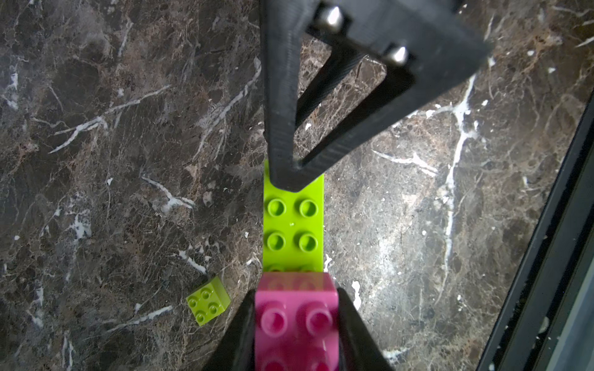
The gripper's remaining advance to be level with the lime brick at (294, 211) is 0.026 meters.
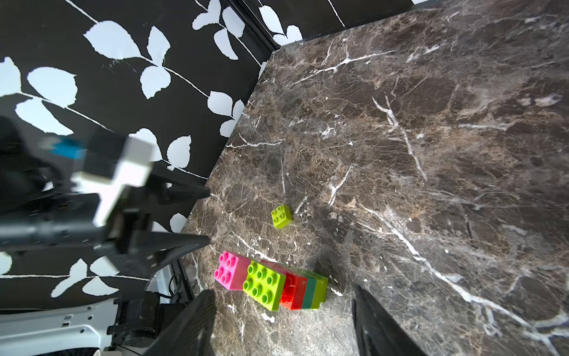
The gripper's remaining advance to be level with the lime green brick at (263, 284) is 0.077 meters.
